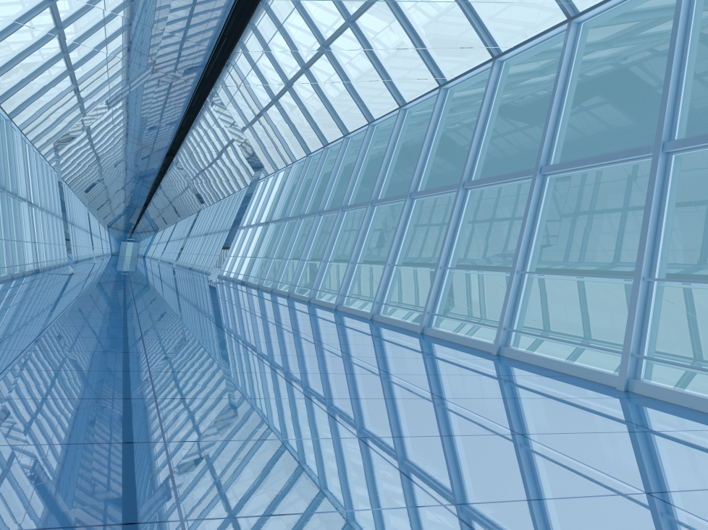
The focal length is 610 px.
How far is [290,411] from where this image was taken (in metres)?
4.21

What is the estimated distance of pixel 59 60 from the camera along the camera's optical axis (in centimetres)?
1026

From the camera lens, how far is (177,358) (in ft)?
19.3

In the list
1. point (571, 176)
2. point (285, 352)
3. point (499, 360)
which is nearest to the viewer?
point (285, 352)

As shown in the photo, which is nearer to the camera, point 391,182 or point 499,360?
point 499,360

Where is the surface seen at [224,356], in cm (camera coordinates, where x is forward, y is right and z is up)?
(623, -120, -80)

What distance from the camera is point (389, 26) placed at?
7564mm

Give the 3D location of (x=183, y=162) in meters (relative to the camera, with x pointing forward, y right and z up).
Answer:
(19.21, -5.36, 3.12)

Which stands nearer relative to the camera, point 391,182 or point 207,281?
point 207,281

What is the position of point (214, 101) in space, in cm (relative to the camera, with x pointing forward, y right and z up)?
(1092, -257, 290)

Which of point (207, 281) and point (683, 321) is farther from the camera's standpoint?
point (683, 321)

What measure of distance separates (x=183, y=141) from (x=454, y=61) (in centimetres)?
785

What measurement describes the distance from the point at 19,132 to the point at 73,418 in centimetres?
1965

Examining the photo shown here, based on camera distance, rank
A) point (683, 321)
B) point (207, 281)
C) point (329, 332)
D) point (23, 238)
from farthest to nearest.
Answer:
point (683, 321)
point (23, 238)
point (207, 281)
point (329, 332)

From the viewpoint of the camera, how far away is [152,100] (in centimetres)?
1147

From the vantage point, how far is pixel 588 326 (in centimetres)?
4448

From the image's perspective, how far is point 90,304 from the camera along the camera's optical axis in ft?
34.8

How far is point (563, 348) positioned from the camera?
142ft

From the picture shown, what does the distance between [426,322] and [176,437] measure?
6.52m

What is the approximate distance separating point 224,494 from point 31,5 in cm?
775

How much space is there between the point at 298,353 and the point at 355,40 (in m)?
4.12

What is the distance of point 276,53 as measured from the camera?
8.26 m

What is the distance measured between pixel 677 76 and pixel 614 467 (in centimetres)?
450
